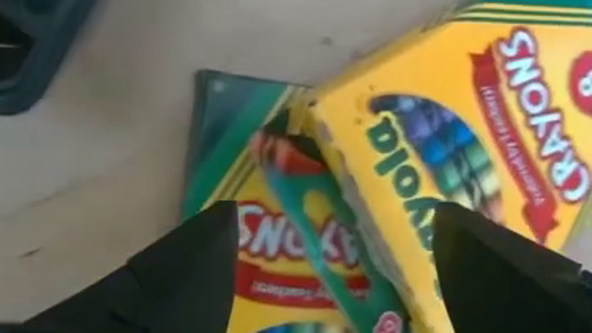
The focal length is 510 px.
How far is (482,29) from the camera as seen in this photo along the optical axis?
13.1 centimetres

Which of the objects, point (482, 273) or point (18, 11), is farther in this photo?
point (18, 11)

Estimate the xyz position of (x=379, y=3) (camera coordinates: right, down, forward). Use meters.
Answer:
(0.024, -0.047, 0.145)

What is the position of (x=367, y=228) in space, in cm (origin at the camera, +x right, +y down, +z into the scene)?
(1.7, 1.5, 12.4)

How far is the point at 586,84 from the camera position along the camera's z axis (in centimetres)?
14.4

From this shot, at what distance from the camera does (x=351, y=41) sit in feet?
0.471

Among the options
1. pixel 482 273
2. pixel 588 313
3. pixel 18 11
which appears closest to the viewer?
pixel 588 313

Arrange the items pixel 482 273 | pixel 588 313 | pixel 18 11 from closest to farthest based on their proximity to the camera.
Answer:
pixel 588 313
pixel 482 273
pixel 18 11

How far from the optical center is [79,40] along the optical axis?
12.8cm

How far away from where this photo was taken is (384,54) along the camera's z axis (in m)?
0.127

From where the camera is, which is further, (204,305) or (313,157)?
(313,157)

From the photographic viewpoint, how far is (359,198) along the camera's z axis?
0.121m

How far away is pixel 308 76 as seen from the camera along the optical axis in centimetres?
14.1

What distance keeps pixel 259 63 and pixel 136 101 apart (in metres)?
0.034

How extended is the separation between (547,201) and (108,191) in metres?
0.117

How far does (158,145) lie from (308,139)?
0.133ft

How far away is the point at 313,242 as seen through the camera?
0.128 metres

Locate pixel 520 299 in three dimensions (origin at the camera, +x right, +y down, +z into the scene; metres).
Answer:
(0.032, 0.019, 0.075)

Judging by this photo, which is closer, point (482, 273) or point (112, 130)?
point (482, 273)

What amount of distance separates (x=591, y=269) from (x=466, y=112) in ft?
0.252

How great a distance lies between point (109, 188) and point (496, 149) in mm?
101

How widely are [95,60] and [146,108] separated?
1.8 cm

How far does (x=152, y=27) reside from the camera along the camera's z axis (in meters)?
0.132
